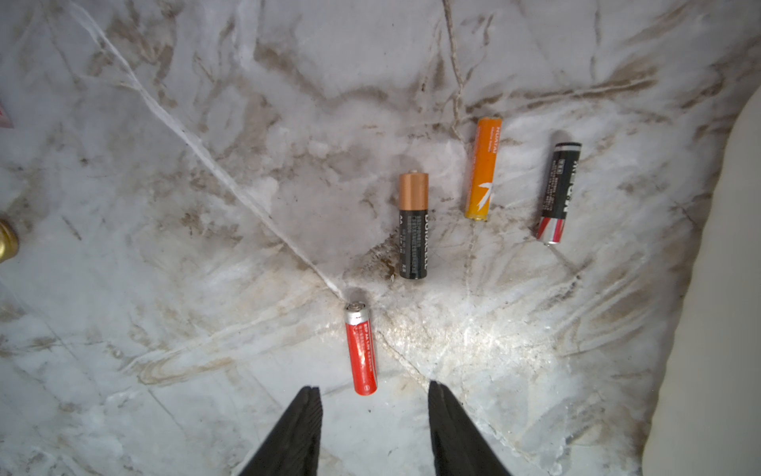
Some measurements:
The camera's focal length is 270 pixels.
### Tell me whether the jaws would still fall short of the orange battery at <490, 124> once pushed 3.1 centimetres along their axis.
yes

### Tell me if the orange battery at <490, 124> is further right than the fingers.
yes

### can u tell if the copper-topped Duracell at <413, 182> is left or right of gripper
right

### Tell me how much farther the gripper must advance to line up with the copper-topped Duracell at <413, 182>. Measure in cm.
6.4 centimetres

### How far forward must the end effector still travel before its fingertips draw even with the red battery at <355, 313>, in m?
0.053 metres

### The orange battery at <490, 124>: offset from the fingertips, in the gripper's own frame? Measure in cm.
right 5.1 centimetres, up 8.0 centimetres, forward 6.8 centimetres

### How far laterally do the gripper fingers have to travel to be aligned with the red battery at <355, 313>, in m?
left 0.011 metres

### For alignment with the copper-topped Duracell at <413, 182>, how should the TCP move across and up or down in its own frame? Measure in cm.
right 1.8 centimetres, up 5.7 centimetres

